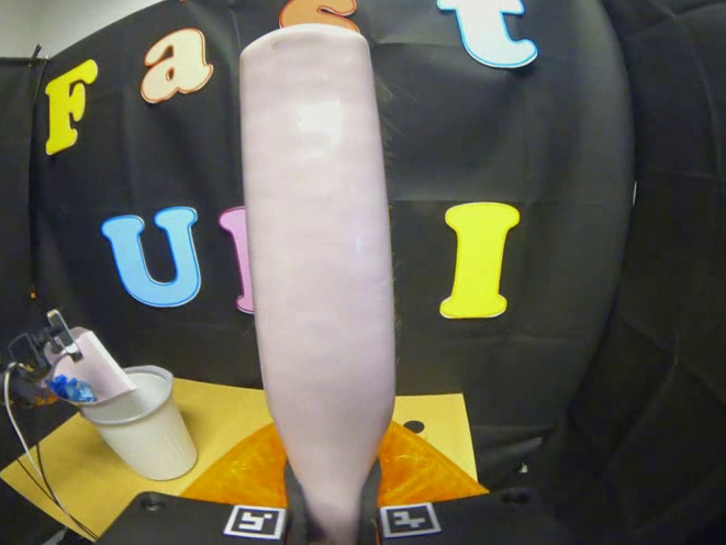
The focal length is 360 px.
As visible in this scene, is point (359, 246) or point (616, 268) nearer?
point (359, 246)

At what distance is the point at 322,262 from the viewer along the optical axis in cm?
8.1

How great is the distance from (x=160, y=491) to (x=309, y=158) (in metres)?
0.813

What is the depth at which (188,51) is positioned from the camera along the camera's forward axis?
63.6cm

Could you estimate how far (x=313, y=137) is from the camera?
7.6 centimetres

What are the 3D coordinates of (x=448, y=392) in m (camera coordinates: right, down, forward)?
(0.237, 0.366, 0.878)

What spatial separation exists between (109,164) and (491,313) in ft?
3.600

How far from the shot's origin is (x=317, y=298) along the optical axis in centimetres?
8.2

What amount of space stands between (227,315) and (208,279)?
118mm

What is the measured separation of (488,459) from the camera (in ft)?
3.156

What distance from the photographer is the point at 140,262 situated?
2.693ft

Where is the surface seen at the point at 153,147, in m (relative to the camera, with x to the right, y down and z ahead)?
(-0.525, -0.359, 0.721)

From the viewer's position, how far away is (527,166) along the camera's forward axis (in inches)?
26.37

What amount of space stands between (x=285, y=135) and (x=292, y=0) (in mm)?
874

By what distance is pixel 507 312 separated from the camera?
78.3 cm

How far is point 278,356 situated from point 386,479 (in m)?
0.054

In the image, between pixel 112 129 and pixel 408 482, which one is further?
pixel 112 129

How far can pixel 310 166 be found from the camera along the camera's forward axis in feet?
0.253

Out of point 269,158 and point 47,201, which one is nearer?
point 269,158

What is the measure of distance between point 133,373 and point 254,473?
2.517ft

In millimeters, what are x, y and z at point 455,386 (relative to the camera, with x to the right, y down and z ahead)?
(251, 342, 869)
